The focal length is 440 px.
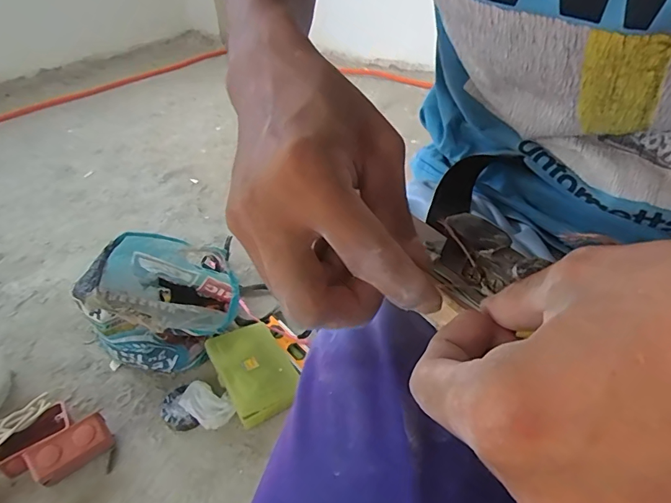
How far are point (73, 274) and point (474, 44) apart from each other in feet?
3.44

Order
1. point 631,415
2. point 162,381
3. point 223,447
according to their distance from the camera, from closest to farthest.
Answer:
1. point 631,415
2. point 223,447
3. point 162,381

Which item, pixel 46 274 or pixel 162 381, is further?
pixel 46 274

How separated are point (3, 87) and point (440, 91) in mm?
2217

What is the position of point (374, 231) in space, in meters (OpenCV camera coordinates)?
(0.014, -0.007, 0.158)

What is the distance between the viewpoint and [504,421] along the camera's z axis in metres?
0.10

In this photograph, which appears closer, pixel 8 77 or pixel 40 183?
pixel 40 183

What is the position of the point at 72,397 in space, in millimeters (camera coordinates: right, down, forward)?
(-448, 249, 750)

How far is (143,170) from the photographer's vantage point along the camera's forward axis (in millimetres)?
1392

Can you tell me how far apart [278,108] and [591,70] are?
0.417ft

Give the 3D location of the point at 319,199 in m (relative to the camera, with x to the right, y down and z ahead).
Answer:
(-0.006, -0.018, 0.156)

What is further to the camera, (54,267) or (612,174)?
(54,267)

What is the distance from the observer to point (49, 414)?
26.26 inches

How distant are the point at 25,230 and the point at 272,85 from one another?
3.893ft

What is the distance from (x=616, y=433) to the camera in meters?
0.09

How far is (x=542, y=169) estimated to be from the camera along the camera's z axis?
0.26 meters

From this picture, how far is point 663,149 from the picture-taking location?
233 mm

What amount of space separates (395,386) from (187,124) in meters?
1.75

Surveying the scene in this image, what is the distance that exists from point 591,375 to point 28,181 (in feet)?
5.25

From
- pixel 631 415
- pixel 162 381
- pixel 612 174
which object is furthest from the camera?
pixel 162 381

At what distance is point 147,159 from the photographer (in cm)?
147.5

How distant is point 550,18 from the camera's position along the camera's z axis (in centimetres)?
16.8

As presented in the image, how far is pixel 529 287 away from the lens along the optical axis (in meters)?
0.15
